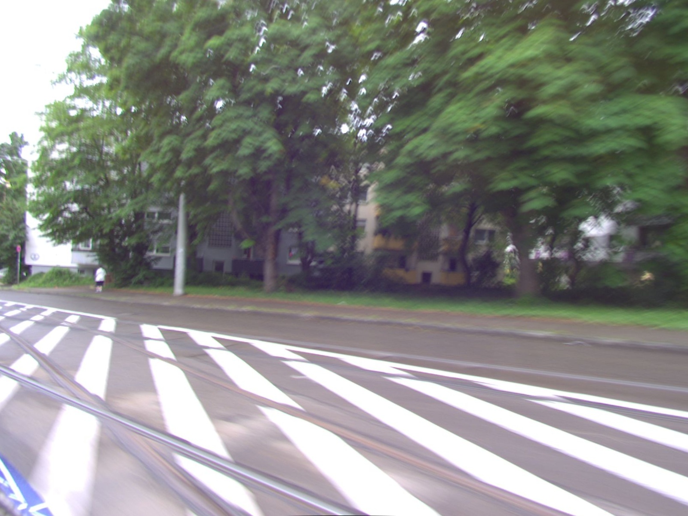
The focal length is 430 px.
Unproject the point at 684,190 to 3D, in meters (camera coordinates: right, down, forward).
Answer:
(10.81, -2.07, 13.59)

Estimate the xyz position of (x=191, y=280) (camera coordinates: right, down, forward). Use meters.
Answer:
(-9.83, 1.39, 27.58)

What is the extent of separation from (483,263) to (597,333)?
74.1 ft

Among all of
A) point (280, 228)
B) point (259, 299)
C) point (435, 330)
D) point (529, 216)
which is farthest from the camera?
point (259, 299)

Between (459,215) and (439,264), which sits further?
(439,264)

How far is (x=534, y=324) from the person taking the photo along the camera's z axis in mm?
11412

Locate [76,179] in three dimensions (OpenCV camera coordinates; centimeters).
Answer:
(-1524, -432, 2448)

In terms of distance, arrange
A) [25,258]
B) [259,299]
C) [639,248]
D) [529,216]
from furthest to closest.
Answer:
[25,258]
[639,248]
[259,299]
[529,216]

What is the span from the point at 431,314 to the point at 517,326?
10.1ft

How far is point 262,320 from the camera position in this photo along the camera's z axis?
13361 mm

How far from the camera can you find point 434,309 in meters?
14.8

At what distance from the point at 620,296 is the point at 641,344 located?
41.4ft

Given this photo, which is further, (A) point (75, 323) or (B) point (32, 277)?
(B) point (32, 277)

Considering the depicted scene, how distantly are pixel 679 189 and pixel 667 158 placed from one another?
3.03 m

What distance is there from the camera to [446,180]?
15735 millimetres

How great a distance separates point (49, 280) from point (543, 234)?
34.0m

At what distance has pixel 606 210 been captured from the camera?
100ft

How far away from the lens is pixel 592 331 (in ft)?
33.8

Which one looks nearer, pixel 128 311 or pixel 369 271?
pixel 128 311

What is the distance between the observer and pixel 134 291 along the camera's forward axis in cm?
2667

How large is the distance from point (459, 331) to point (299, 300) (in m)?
9.01

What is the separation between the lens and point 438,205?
18498mm

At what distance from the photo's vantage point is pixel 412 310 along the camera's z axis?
50.0ft
